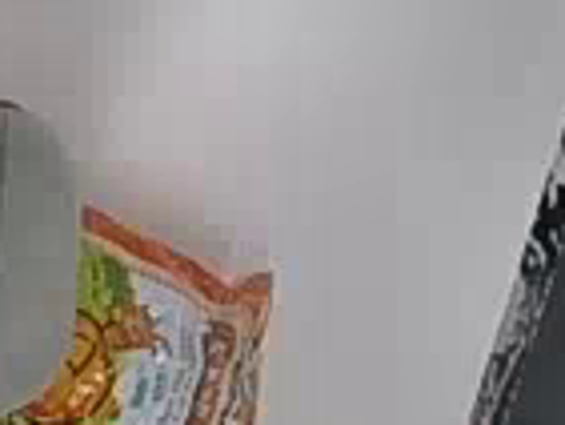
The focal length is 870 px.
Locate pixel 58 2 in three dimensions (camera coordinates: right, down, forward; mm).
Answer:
(-86, -80, 325)

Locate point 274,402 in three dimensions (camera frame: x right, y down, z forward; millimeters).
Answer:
(-5, 91, 421)

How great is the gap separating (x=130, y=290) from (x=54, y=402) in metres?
0.047

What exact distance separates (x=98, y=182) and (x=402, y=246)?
0.195 m

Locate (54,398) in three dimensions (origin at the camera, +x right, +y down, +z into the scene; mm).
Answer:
(-70, 57, 257)

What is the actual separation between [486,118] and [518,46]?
2.02 inches

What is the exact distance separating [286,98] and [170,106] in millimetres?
69

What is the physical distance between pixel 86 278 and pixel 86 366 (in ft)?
0.091

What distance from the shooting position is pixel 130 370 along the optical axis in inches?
10.87

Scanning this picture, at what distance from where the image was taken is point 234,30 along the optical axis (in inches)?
15.32

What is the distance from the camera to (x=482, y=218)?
533mm

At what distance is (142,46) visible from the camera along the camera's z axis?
0.354m

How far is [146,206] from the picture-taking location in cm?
35.9

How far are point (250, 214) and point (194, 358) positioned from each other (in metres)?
0.112

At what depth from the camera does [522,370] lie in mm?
2064

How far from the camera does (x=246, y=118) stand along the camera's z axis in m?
0.397

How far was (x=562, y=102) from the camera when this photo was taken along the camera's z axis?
0.584 metres

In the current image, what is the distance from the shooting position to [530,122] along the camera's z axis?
22.02 inches
